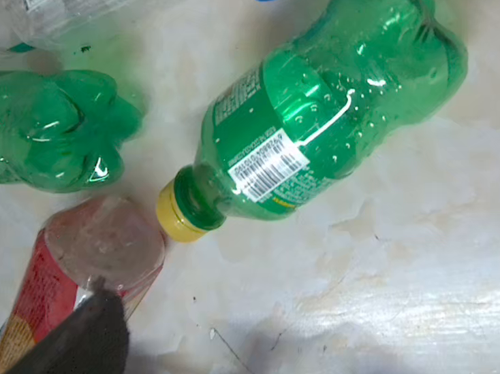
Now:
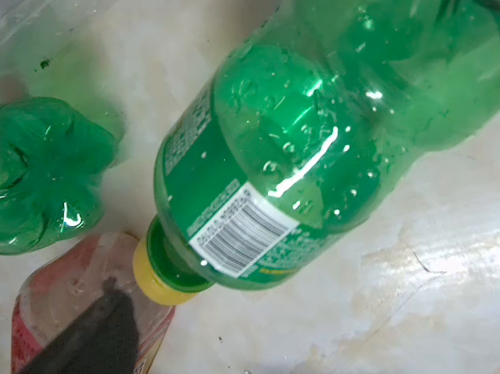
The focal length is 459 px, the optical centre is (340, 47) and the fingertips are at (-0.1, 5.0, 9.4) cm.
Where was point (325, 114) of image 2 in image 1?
[341, 89]
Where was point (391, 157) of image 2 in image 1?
[375, 123]
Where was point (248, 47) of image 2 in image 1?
[292, 45]
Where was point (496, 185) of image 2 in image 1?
[433, 175]
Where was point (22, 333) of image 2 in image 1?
[44, 260]
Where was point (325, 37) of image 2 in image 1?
[345, 44]
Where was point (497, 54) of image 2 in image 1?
[446, 67]
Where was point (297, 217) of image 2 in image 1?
[309, 157]
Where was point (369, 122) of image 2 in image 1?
[368, 97]
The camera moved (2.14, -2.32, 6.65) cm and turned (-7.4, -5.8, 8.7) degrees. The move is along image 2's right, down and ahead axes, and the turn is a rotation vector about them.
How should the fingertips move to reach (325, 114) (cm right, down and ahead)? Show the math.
Same point in image 1: (341, 89)
Lens distortion: small
With the camera's turn undone = (341, 89) rotated by (7.4, 5.8, -8.7) degrees = (389, 26)
Disparity in y = 26 - 114 = -88 px
Pixels from centre = 26 - 47 = -21 px
Depth = (focal length · move down - pixels from centre · move ahead) / disparity = (459 · (-2.32) - (-21) · 6.65) / (-88) = (-1064.88 - (-139.65)) / (-88) = -925.23 / (-88) = 10.5 cm
Right of the camera = (x - centre x) · depth / focal length = (325 - 340) · 10.5 / 459 = -0.3 cm
Down from the camera = (y - centre y) · depth / focal length = (114 - 47) · 10.5 / 459 = 1.5 cm
From the fingertips = (right, down, depth) - fingertips = (-0.3, 1.5, 10.5) - (-0.1, 5.0, 9.4) = (-0.2, -3.5, 1.1) cm
Would the fingertips close on that exact spot? no
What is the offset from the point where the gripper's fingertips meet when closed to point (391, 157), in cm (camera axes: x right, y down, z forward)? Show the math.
Same point in image 1: (375, 123)
Lens distortion: small
With the camera's turn undone = (375, 123) rotated by (7.4, 5.8, -8.7) degrees = (428, 54)
Disparity in y = 54 - 157 = -103 px
Pixels from centre = 54 - 47 = 7 px
Depth = (focal length · move down - pixels from centre · move ahead) / disparity = (459 · (-2.32) - 7 · 6.65) / (-103) = (-1064.88 - 46.55) / (-103) = -1111.43 / (-103) = 10.8 cm
Right of the camera ≈ 1.2 cm
Down from the camera ≈ 2.4 cm
From the fingertips = (right, down, depth) - fingertips = (1.2, 2.4, 10.8) - (-0.1, 5.0, 9.4) = (1.3, -2.6, 1.4) cm
Would the fingertips close on that exact spot? no
